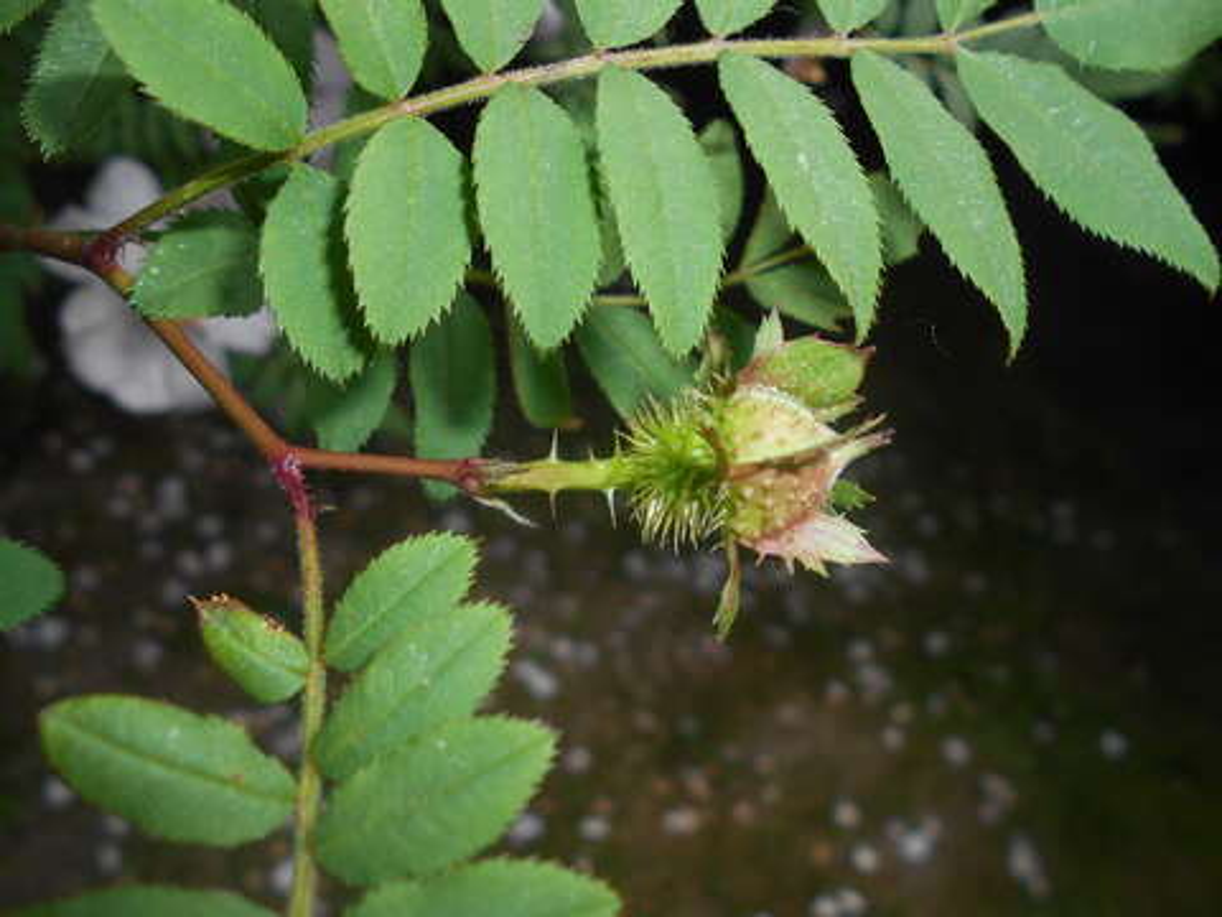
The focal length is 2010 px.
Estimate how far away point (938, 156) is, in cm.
13.8
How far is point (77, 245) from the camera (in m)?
0.14
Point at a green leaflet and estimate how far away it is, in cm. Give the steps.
Position in the image: (945, 184)
Edges: (866, 52), (1022, 340)
Size in pixels = √((1022 - 866)² + (340 - 52)²) = 328 px
Physical size ≈ 2.2 cm
Depth = focal length × physical size / size in pixels = 2010 × 2.2 / 328 = 13.5 cm
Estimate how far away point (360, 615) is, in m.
0.14
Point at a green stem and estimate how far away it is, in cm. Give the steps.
Position in the image: (543, 75)
Edges: (108, 235), (1039, 14)
Size in pixels = √((1039 - 108)² + (235 - 14)²) = 957 px
Physical size ≈ 6.5 cm
Depth = focal length × physical size / size in pixels = 2010 × 6.5 / 957 = 13.7 cm
